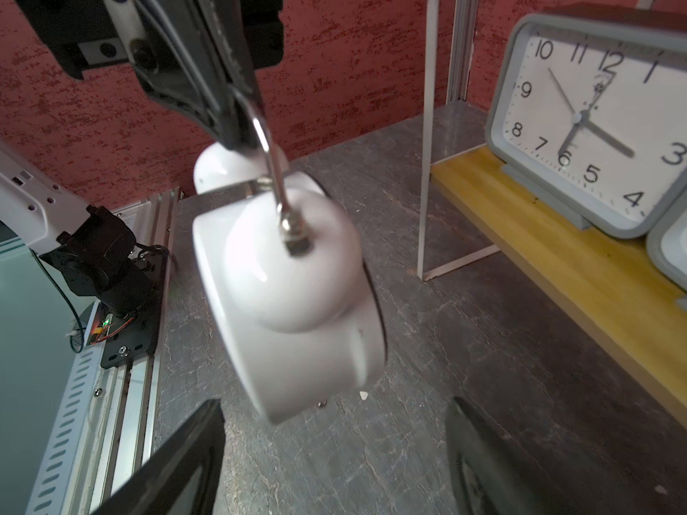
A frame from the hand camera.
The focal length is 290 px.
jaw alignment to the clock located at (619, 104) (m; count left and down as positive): (-0.173, -0.084)
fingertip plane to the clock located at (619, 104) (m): 0.131
